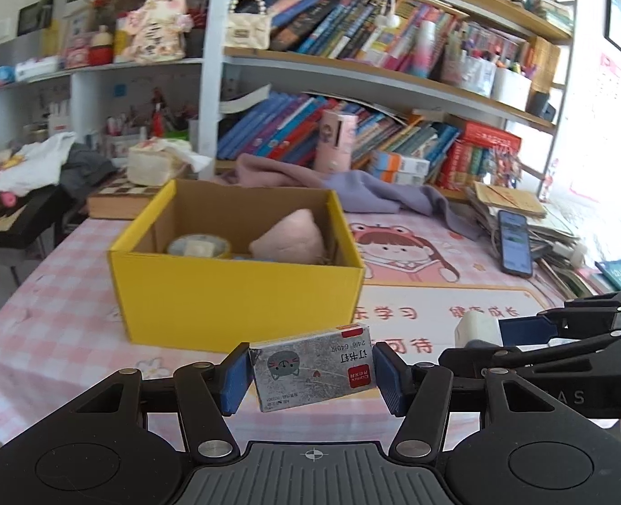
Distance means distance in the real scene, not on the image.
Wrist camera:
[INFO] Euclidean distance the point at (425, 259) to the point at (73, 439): 0.599 metres
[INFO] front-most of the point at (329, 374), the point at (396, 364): the point at (396, 364)
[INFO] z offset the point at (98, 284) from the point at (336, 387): 0.266 metres
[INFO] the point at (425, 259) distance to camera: 0.590 metres
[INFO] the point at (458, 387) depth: 0.087 metres
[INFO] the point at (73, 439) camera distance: 0.050 metres
